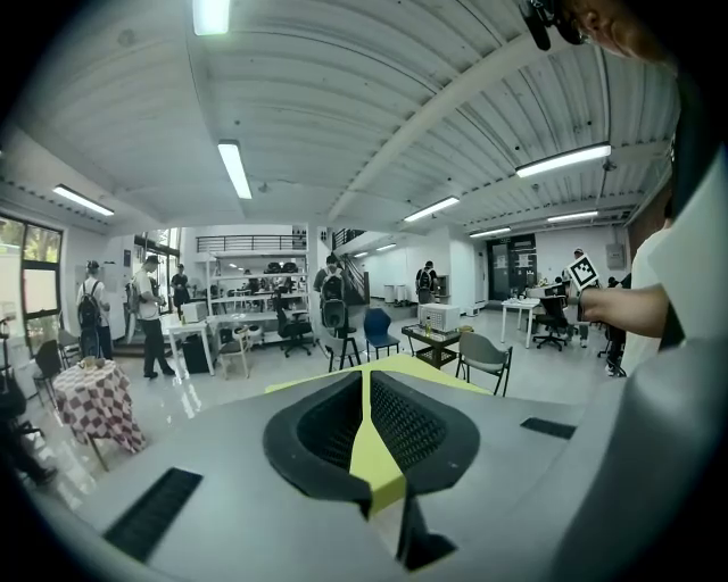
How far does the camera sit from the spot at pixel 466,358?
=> About 1.66 metres
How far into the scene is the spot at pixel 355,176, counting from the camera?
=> About 2.75 metres
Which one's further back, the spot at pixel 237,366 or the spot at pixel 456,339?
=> The spot at pixel 237,366
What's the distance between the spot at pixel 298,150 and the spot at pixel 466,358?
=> About 3.38 metres
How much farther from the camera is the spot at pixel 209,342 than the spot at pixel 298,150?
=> About 0.41 metres
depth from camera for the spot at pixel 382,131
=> About 1.69 metres
